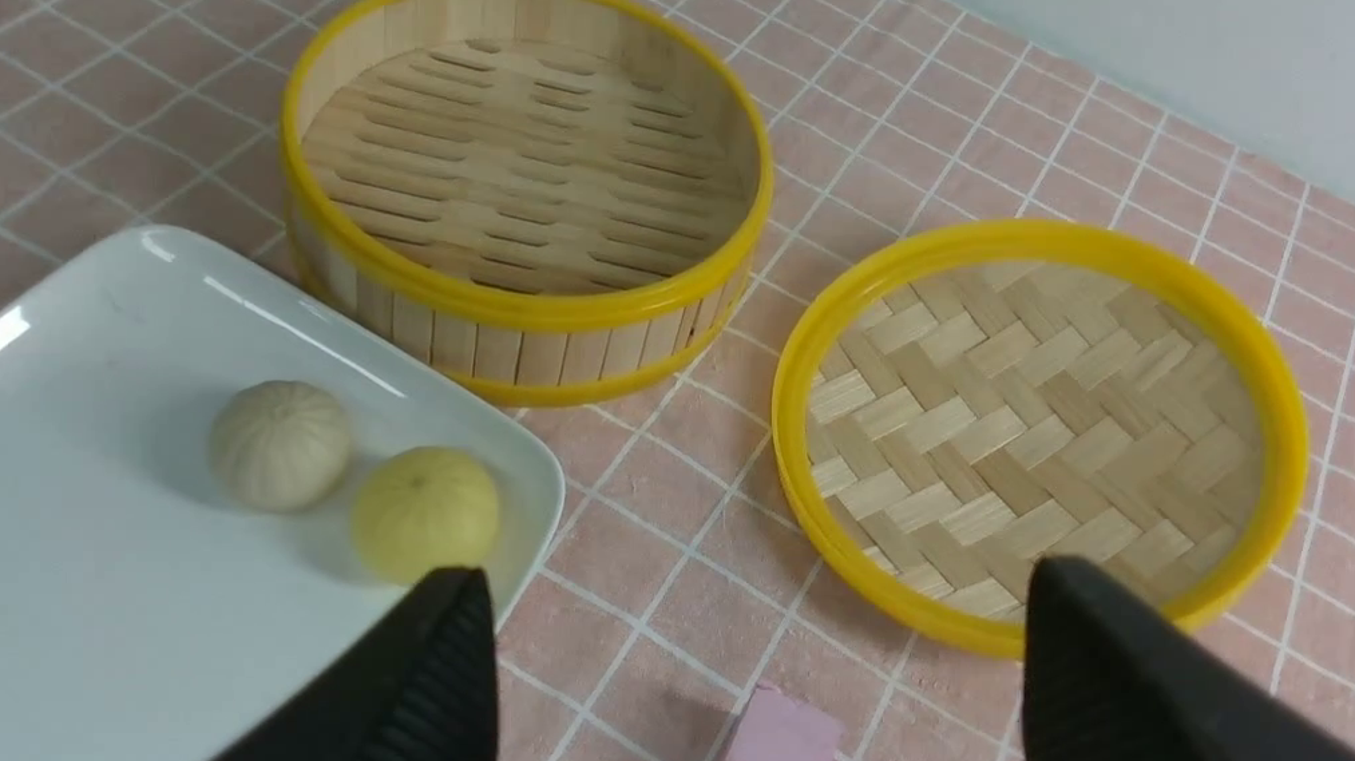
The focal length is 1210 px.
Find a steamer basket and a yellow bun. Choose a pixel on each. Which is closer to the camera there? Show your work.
Steamer basket: at (530, 157), depth ≈ 60.4 cm
Yellow bun: at (423, 514), depth ≈ 44.7 cm
Compare the depths: 44.7 < 60.4
Closer: yellow bun
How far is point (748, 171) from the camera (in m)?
0.589
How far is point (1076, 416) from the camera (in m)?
0.554
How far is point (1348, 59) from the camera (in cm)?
71.6
